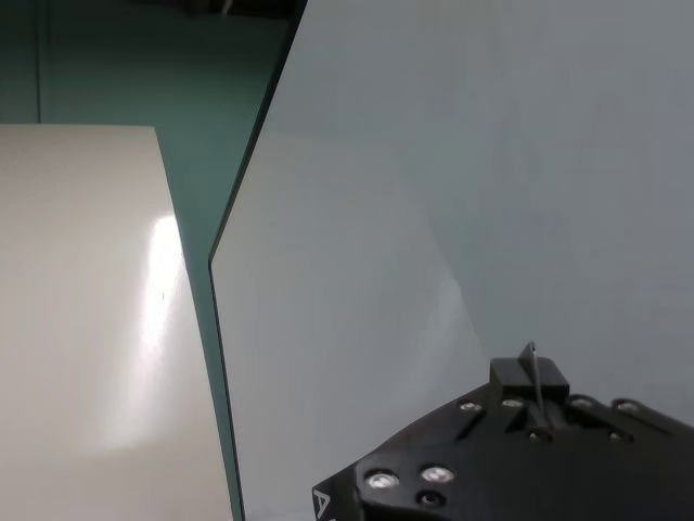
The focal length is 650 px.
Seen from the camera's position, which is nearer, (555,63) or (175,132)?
(555,63)

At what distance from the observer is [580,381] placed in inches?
10.92

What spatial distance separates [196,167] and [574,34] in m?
1.701

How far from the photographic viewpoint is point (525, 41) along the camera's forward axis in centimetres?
29.5

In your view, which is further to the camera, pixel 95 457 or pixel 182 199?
pixel 182 199

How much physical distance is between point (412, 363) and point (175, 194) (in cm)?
151.3

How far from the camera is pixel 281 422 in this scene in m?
0.717

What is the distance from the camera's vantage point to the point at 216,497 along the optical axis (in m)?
1.212

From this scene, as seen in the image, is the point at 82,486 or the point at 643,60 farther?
the point at 82,486

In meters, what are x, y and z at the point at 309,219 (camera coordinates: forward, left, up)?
(0.581, 0.042, 0.044)

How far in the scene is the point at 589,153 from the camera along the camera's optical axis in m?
0.264

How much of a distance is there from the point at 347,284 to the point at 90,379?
93.7cm

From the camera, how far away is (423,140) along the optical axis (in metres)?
0.386

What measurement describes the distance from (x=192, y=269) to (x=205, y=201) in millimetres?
216

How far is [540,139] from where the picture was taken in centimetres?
29.1

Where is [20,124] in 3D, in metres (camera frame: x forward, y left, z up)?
(1.637, 0.832, 0.358)

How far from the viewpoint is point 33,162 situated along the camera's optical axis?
1571 millimetres

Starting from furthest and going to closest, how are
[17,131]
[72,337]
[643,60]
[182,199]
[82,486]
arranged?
[182,199] > [17,131] > [72,337] > [82,486] > [643,60]

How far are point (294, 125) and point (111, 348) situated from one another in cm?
89.5

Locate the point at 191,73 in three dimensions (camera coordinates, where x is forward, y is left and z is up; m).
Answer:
(1.989, 0.498, 0.589)

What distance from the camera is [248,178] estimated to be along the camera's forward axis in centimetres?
76.9

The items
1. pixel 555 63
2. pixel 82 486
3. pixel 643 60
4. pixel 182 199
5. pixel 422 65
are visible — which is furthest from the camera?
pixel 182 199

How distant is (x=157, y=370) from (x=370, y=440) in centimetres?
94.0
